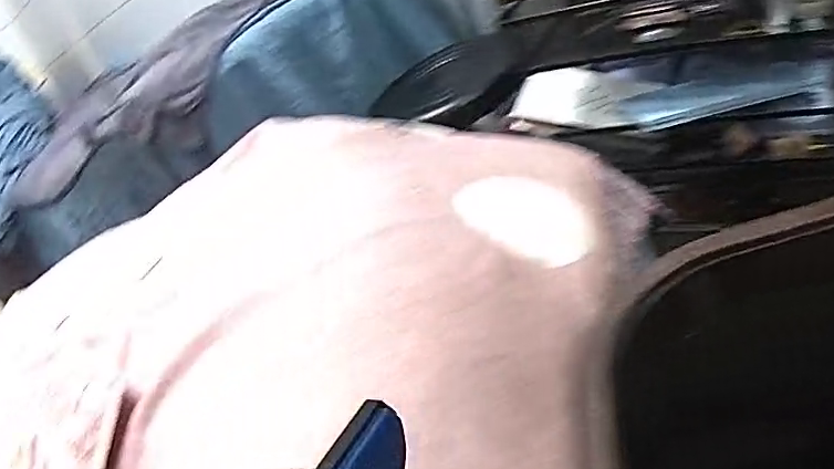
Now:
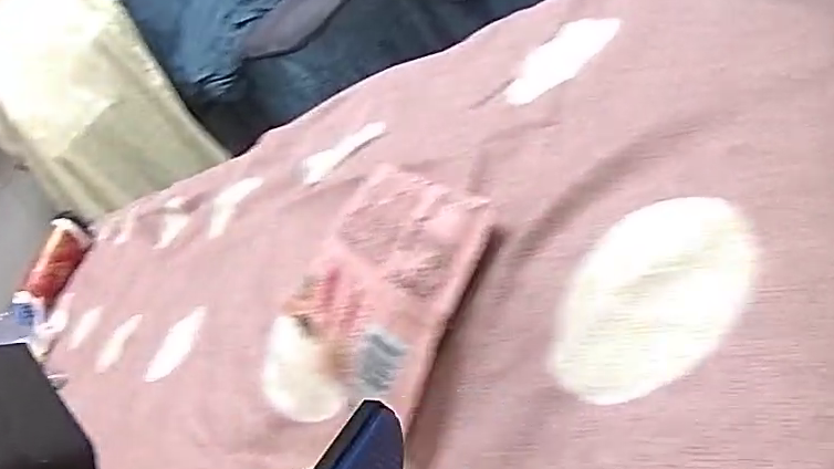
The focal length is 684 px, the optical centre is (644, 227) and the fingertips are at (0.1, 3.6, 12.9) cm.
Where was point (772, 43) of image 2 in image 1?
[337, 213]
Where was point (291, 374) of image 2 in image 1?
out of view
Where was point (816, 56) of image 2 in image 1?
[368, 223]
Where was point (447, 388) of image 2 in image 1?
out of view
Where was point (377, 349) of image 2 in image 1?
out of view
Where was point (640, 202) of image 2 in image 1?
[215, 371]
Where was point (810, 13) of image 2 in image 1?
[386, 176]
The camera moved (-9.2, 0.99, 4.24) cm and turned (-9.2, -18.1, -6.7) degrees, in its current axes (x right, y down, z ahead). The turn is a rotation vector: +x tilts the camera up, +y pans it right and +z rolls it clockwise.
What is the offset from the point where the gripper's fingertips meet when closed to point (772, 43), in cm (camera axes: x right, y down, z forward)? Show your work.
Match in image 1: (337, 213)
Lens distortion: too large to triangulate
Estimated depth ≈ 27.3 cm
Right of the camera ≈ 5.3 cm
Down from the camera ≈ -7.6 cm
Offset = (right, down, depth) − fingertips = (5.3, -7.6, 27.3) − (0.1, 3.6, 12.9) = (5.2, -11.2, 14.4) cm
Between the fingers? no
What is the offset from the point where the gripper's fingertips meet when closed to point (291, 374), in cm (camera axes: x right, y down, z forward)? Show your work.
Match in image 1: out of view, so can't triangulate
Estimated depth ≈ 29.7 cm
Right of the camera ≈ -17.3 cm
Down from the camera ≈ 7.2 cm
Offset = (right, down, depth) − fingertips = (-17.3, 7.2, 29.7) − (0.1, 3.6, 12.9) = (-17.4, 3.6, 16.8) cm
Between the fingers? no
